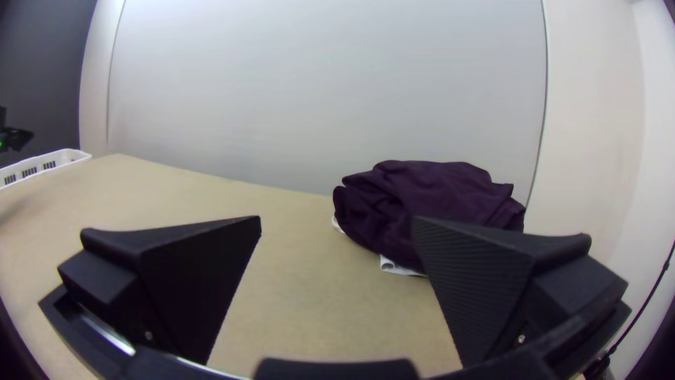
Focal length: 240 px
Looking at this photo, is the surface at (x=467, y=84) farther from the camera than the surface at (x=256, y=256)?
yes
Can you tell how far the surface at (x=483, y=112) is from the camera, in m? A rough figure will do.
0.60 meters.
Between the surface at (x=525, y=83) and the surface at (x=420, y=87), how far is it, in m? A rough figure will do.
0.36 meters or so.
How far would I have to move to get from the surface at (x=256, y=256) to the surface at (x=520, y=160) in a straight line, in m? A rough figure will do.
That's roughly 0.77 meters.
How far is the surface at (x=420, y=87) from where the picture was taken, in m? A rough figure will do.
I'd say 0.61 meters.
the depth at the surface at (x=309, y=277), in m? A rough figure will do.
I'd say 0.28 meters.
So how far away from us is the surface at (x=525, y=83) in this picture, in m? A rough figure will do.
It's roughly 0.55 meters from the lens.
